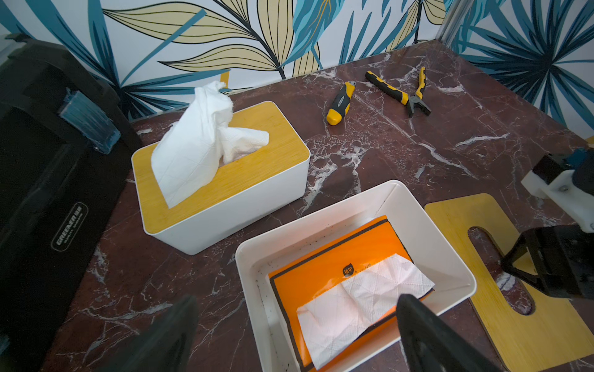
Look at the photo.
> The white tissue box seen at [254, 185] — left of the gripper or not?
(A) No
(B) Yes
B
> The orange pack — left of the gripper or not?
(A) No
(B) Yes
A
> The yellow-black screwdriver seen at [341, 105] — left of the gripper or not?
(A) Yes
(B) No
B
> The tissue paper seen at [341, 313] — left of the gripper or not?
(A) Yes
(B) No
B
> How far ahead of the fingertips is the orange pack, measured along the gripper's pointing direction?
(A) 92mm
(B) 386mm
(C) 188mm
(D) 45mm
A
